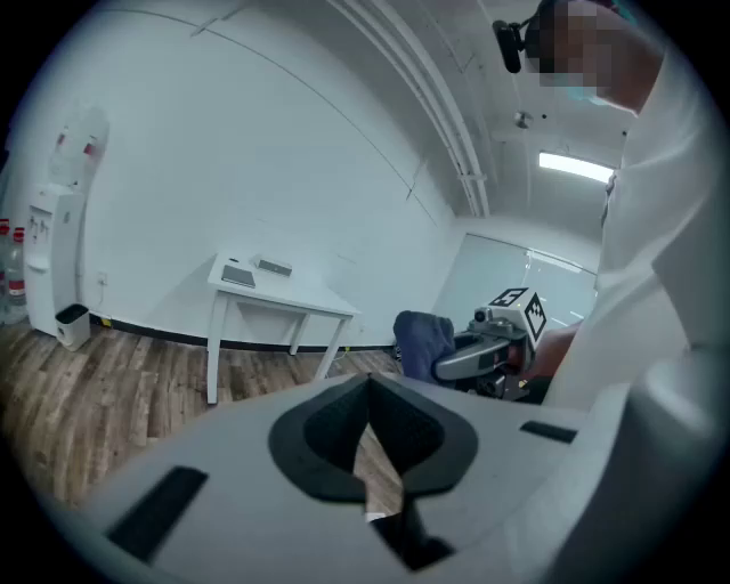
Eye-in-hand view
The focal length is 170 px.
Operator: I want to know how far the spot at pixel column 415, row 405 is from the camera. (in m) Tell me briefly.
Robot: Looks like 0.07 meters.
Operator: Which of these two is further from the camera: the spot at pixel column 373, row 310, the spot at pixel column 268, row 248? Answer in a sentence.
Robot: That would be the spot at pixel column 373, row 310.
Operator: Check the photo: how much farther is the spot at pixel column 481, row 266 than the spot at pixel column 238, row 210 (m)? Tell me briefly.
Robot: Around 1.59 meters deeper.
Operator: Guess how far the spot at pixel column 462, row 218 is from the lens. (in m) Tell me briefly.
Robot: Roughly 2.84 meters from the viewpoint.
Operator: Find the distance between the spot at pixel column 462, row 218 and the spot at pixel column 268, row 248. (in m) Tell me briefly.
Robot: About 3.21 meters.
Operator: Find the depth of the spot at pixel column 451, row 256. (in m) Tell me briefly.
Robot: Somewhere near 2.85 meters.
